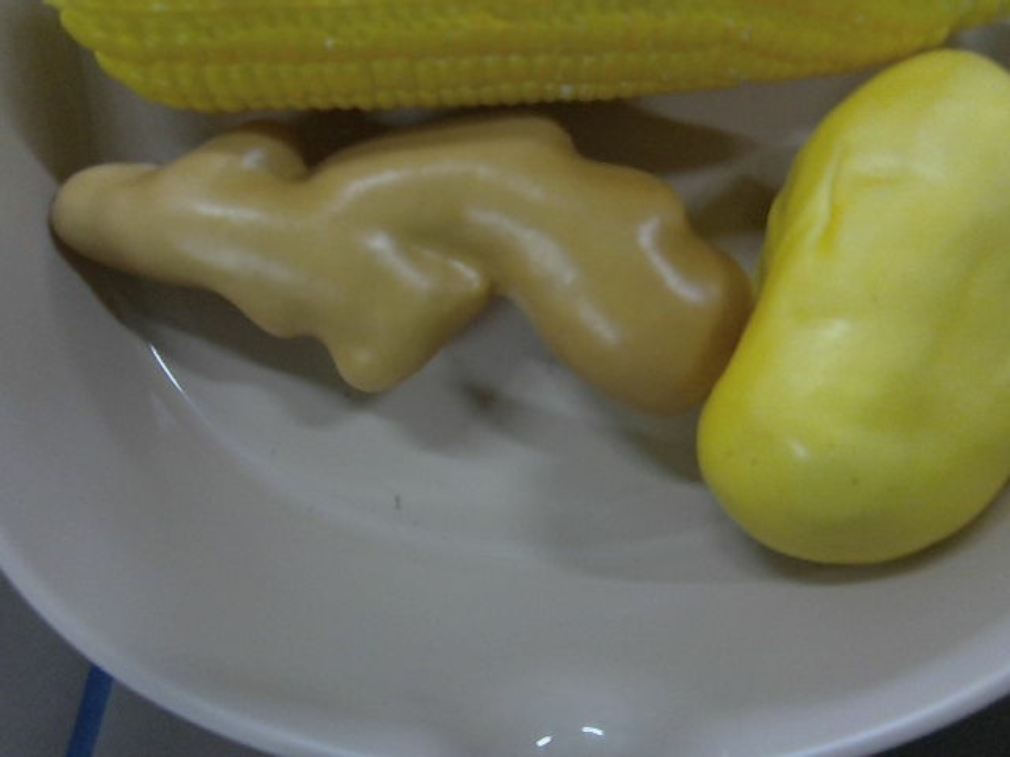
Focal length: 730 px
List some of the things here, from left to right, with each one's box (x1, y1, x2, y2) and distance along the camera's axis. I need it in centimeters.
- white bowl: [0, 0, 1010, 757], 15.6 cm
- yellow corn cob: [49, 0, 1010, 110], 12.3 cm
- beige ginger root: [52, 117, 751, 413], 13.1 cm

